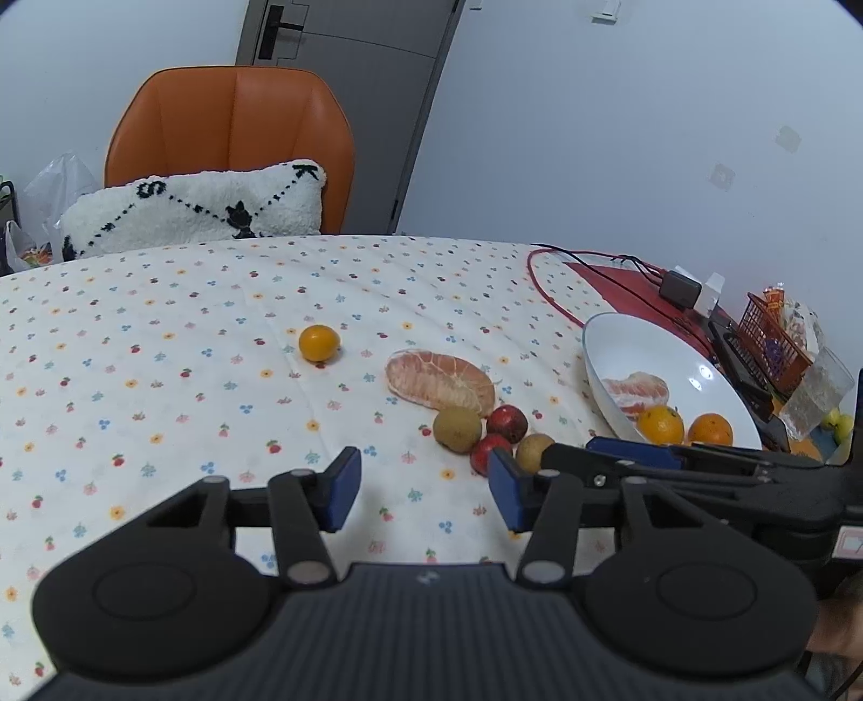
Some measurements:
Weighing the red basket against the red fruit located at x=507, y=419 for camera distance, the nearer is the red fruit.
A grasp on the small orange fruit located at x=319, y=342 requires a jaw opening of about 2.7cm.
In camera coordinates, the small orange fruit located at x=319, y=342 has a depth of 24.7cm.
